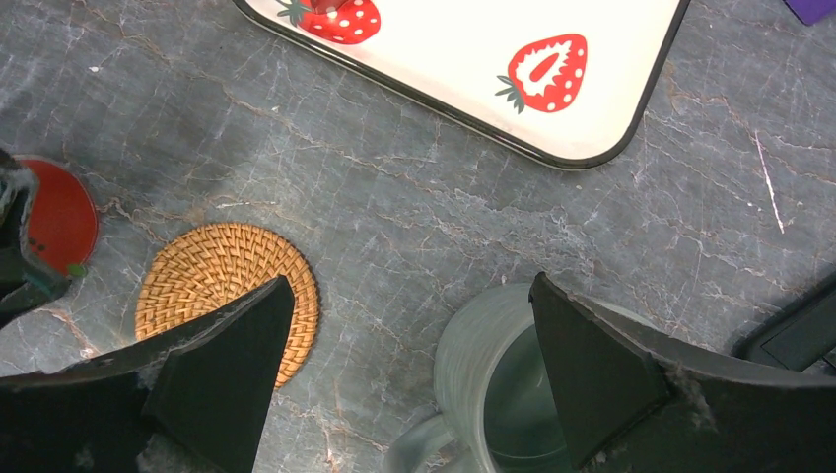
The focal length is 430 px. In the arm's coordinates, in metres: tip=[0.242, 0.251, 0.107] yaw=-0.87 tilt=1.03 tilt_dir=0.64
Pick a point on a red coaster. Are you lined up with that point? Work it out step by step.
Red coaster: at (62, 221)
Where the gripper would land if it went straight down: (397, 290)
Error right in the picture ~ -0.187 m
Error up in the picture ~ 0.037 m
Picture right, in the arm's axes = (cos(yaw), sin(yaw)) = (cos(-0.87), sin(-0.87)) = (0.645, -0.764)
Picture up, in the arm's axes = (-sin(yaw), cos(yaw)) = (0.764, 0.645)
Move = error right * picture right + error up * picture up = -0.187 * (0.645, -0.764) + 0.037 * (0.764, 0.645) = (-0.092, 0.167) m
New position = tip + move = (0.242, 0.251) + (-0.092, 0.167) = (0.150, 0.418) m
Distance to move = sqrt((-0.092)**2 + 0.167**2) = 0.191 m
Lined up (within 0.02 m)? 0.191 >= 0.02, so no
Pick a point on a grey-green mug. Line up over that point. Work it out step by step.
Grey-green mug: at (497, 414)
Where the gripper would land if it went straight down: (397, 290)
Error right in the picture ~ 0.056 m
Error up in the picture ~ -0.070 m
Picture right, in the arm's axes = (cos(yaw), sin(yaw)) = (cos(-0.87), sin(-0.87)) = (0.645, -0.764)
Picture up, in the arm's axes = (-sin(yaw), cos(yaw)) = (0.764, 0.645)
Move = error right * picture right + error up * picture up = 0.056 * (0.645, -0.764) + (-0.070) * (0.764, 0.645) = (-0.017, -0.088) m
New position = tip + move = (0.242, 0.251) + (-0.017, -0.088) = (0.225, 0.163) m
Distance to move = sqrt((-0.017)**2 + (-0.088)**2) = 0.090 m
Already lined up (within 0.02 m)? 0.090 >= 0.02, so no
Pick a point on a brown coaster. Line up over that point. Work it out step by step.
Brown coaster: at (225, 258)
Where the gripper would land if it went straight down: (397, 290)
Error right in the picture ~ -0.097 m
Error up in the picture ~ 0.017 m
Picture right, in the arm's axes = (cos(yaw), sin(yaw)) = (cos(-0.87), sin(-0.87)) = (0.645, -0.764)
Picture up, in the arm's axes = (-sin(yaw), cos(yaw)) = (0.764, 0.645)
Move = error right * picture right + error up * picture up = -0.097 * (0.645, -0.764) + 0.017 * (0.764, 0.645) = (-0.050, 0.085) m
New position = tip + move = (0.242, 0.251) + (-0.050, 0.085) = (0.192, 0.336) m
Distance to move = sqrt((-0.050)**2 + 0.085**2) = 0.099 m
Already lined up (within 0.02 m)? 0.099 >= 0.02, so no
